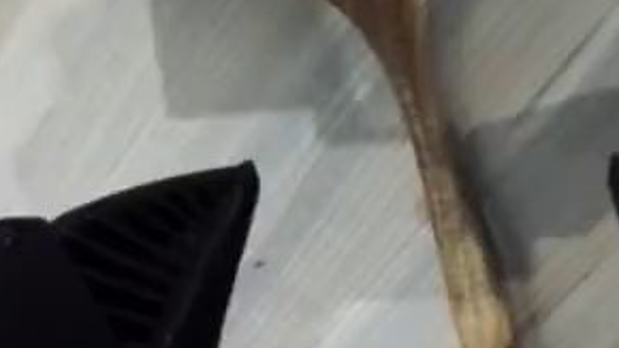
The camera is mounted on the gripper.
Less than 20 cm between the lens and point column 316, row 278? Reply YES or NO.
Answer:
NO
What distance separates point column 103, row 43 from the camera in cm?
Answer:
23.9 cm
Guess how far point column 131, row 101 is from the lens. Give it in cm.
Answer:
24.7 cm
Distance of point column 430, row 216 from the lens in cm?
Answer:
25.9 cm
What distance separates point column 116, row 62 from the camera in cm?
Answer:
24.1 cm
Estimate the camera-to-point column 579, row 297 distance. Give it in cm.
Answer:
27.2 cm
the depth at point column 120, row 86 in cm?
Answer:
24.5 cm
